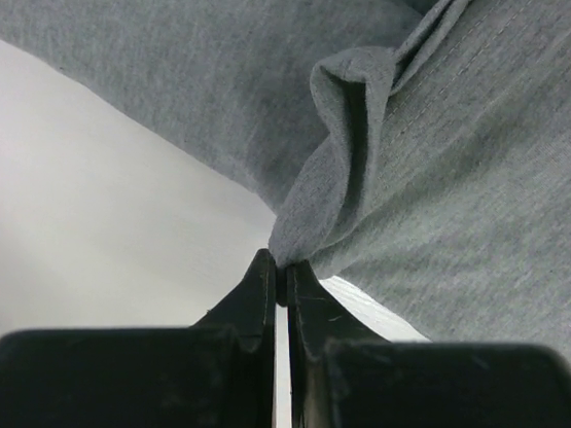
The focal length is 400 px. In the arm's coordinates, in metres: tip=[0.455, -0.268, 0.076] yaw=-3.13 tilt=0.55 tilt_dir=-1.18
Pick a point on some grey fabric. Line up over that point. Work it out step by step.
Grey fabric: at (411, 107)
Spot straight below the gripper: (308, 205)
Gap right in the picture ≈ 0.043 m
Gap up in the picture ≈ 0.052 m
Picture right, in the arm's axes = (cos(yaw), sin(yaw)) = (cos(-3.13), sin(-3.13)) = (-1.000, -0.012)
Picture up, in the arm's axes = (-sin(yaw), cos(yaw)) = (0.012, -1.000)
Move = gap right × picture right + gap up × picture up = 0.043 × (-1.000, -0.012) + 0.052 × (0.012, -1.000) = (-0.042, -0.053) m
Goal = tip + move = (0.455, -0.268) + (-0.042, -0.053) = (0.413, -0.321) m
Distance to move = √((-0.042)² + (-0.053)²) = 0.068 m
Already lined up (within 0.02 m)? 0.068 ≥ 0.02, so no
